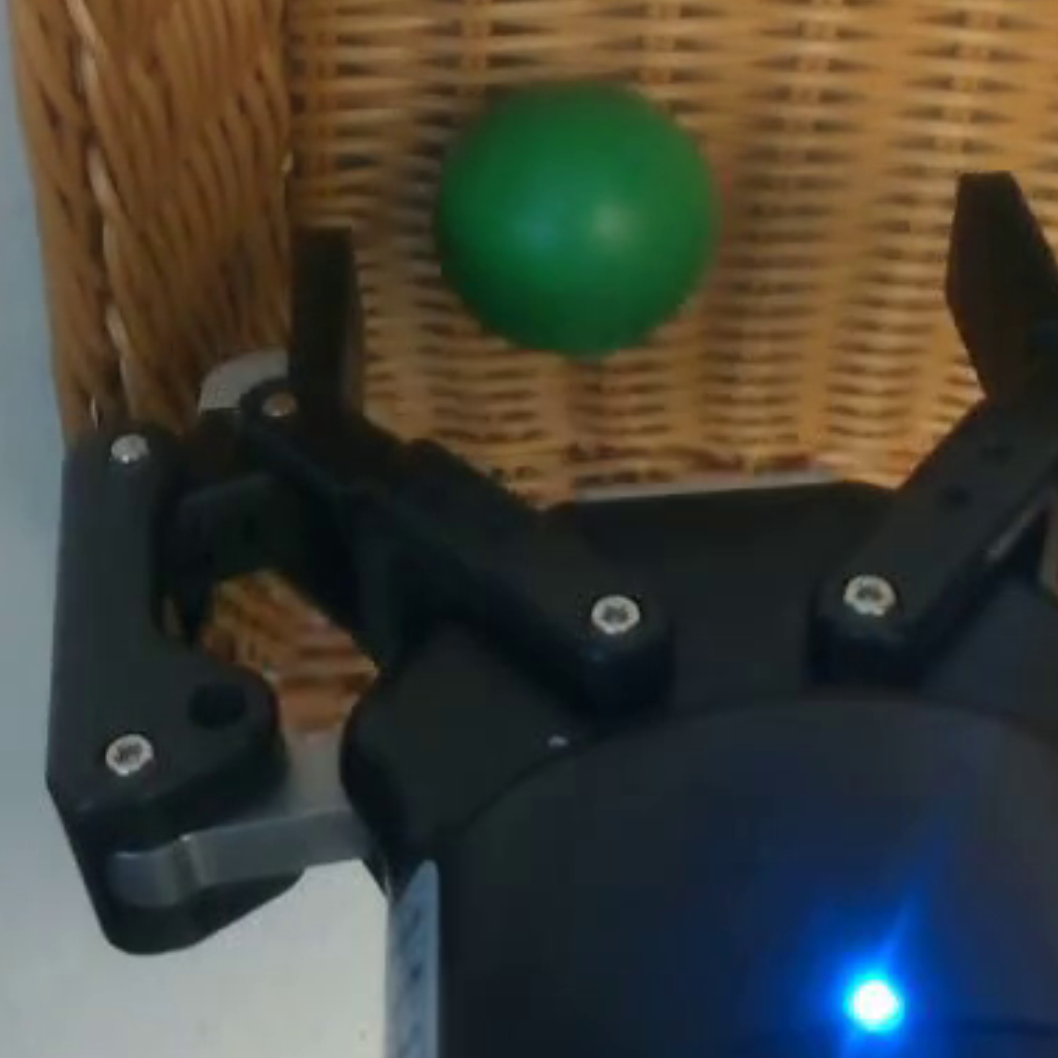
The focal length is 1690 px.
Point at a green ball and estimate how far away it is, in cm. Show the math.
Location: (579, 213)
Edge pixels: (434, 220), (713, 220)
Apparent size = 713 - 434 = 279 px
Real size: about 4.5 cm
Distance = focal length * real size / apparent size = 1690 * 4.5 / 279 = 27.3 cm
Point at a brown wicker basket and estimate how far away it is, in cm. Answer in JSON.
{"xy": [166, 76], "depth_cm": 24.1}
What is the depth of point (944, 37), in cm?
27.8
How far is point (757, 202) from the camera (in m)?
0.297
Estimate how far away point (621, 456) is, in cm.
33.6
